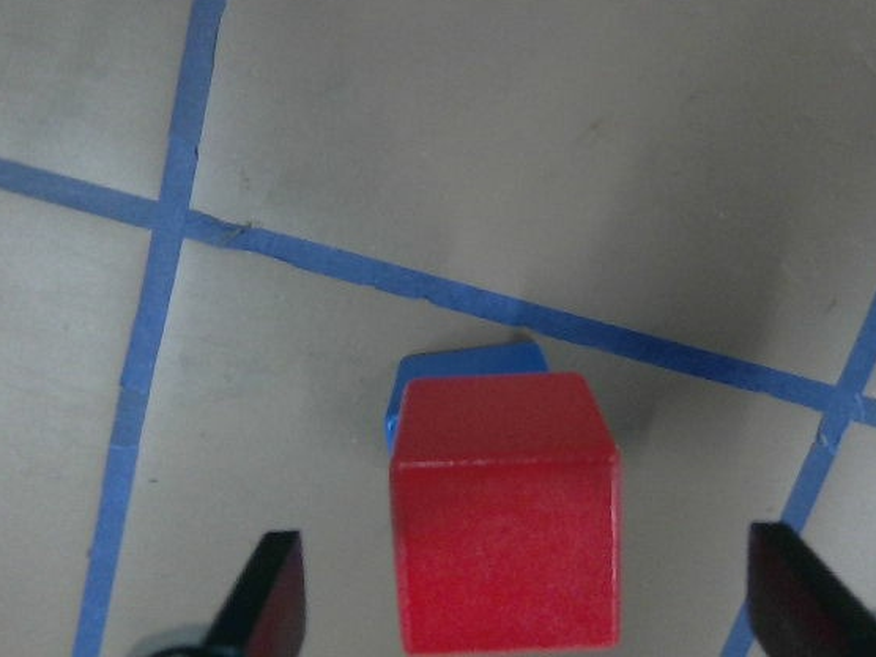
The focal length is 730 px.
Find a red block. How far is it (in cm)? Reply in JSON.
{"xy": [506, 463], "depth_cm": 15.7}
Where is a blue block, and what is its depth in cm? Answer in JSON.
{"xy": [503, 358], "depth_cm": 23.7}
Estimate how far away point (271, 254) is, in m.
0.241
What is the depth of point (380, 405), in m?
0.254
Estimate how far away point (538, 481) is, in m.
0.157
